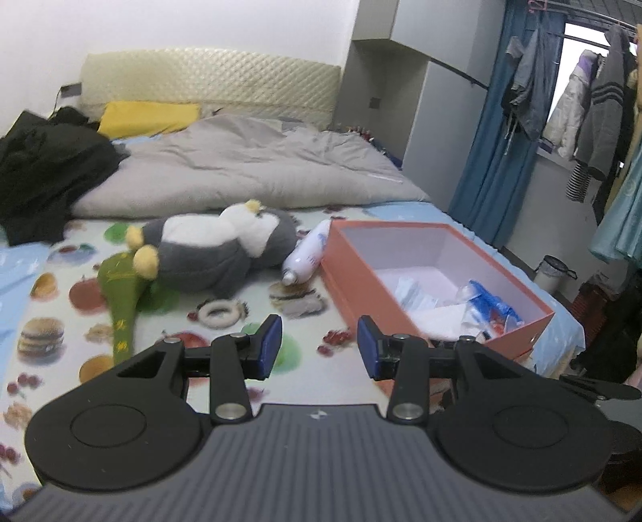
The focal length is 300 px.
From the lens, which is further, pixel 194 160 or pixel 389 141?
pixel 389 141

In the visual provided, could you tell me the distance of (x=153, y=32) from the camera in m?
1.324

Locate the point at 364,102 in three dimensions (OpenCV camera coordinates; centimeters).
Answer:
(34.8, -119.6, 217.3)

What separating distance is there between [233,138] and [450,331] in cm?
106.7

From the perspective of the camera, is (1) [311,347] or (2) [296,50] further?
(2) [296,50]

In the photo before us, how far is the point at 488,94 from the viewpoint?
2000 millimetres

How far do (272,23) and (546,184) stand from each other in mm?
2388

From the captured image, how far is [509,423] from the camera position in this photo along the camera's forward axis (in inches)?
1.89

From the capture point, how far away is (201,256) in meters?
0.440

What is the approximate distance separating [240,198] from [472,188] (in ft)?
7.595

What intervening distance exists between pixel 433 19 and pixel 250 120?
4.900ft

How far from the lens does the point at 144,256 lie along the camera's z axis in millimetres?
395

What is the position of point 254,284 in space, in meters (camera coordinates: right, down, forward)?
(-0.122, 0.059, 0.549)

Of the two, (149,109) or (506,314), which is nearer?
(506,314)

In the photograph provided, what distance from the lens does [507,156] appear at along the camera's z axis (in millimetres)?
1966

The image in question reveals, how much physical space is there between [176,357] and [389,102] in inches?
96.56

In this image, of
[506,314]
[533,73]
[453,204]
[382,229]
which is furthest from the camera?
[453,204]

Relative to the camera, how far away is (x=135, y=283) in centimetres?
41.4

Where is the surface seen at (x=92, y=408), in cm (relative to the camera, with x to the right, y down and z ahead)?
(-5.4, 3.7, 4.8)

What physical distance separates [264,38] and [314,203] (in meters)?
1.601

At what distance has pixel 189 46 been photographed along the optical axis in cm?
149.5

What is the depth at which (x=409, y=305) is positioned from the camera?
52.3 cm

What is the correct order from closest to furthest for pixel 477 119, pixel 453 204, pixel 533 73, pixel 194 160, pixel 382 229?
pixel 382 229 < pixel 194 160 < pixel 533 73 < pixel 477 119 < pixel 453 204
